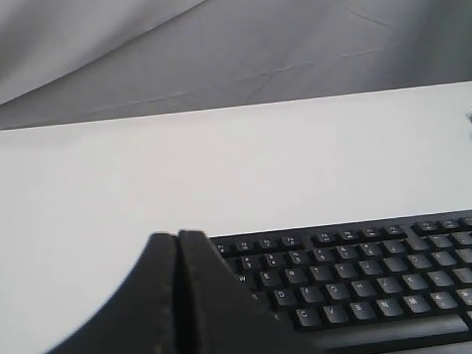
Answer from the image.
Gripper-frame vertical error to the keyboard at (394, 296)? Go 13.6 cm down.
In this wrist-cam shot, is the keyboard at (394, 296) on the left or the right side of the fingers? It's right for the keyboard at (394, 296).
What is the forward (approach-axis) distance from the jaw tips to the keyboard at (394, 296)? 18.3 cm forward.
